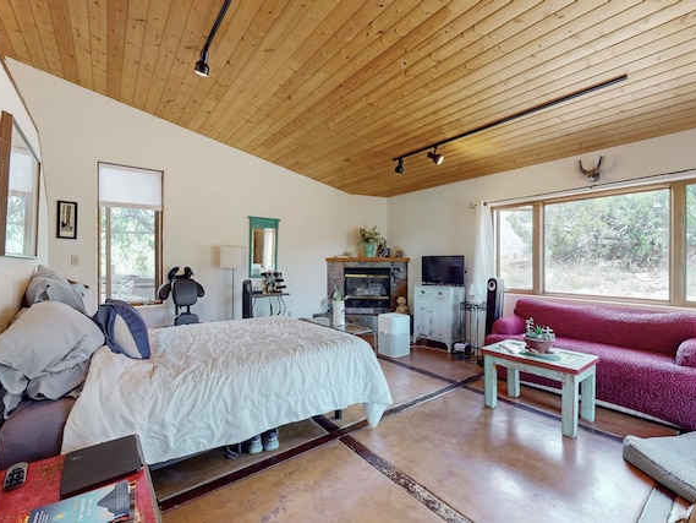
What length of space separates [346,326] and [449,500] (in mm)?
1876

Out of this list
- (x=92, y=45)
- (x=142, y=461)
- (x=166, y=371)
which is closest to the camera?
(x=142, y=461)

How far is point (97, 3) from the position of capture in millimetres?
2648

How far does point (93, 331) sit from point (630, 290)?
4.86 metres

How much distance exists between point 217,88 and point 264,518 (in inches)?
147

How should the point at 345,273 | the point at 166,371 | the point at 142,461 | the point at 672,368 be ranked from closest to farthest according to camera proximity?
the point at 142,461, the point at 166,371, the point at 672,368, the point at 345,273

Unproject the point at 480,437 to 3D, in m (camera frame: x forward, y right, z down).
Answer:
(2.50, 0.99, 1.32)

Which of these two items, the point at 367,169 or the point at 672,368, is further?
the point at 367,169

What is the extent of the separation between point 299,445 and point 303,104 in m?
3.16

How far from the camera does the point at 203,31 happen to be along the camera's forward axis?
2.75 m

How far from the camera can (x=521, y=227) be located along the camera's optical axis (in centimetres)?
459

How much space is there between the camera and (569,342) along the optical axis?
11.3 ft

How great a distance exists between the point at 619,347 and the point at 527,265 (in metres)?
1.47

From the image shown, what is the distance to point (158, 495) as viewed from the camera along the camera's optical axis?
195 centimetres

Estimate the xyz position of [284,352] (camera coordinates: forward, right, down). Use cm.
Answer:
(230, -43, 61)

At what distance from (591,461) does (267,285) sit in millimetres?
4353

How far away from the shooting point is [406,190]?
585cm

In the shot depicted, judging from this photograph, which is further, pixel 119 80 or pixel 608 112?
pixel 119 80

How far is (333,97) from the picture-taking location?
334cm

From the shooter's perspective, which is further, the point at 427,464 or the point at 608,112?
the point at 608,112

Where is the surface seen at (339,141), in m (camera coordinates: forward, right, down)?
(4.26, -0.10, -1.51)

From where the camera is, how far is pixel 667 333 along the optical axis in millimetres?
3070

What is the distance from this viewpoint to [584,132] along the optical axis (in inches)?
133
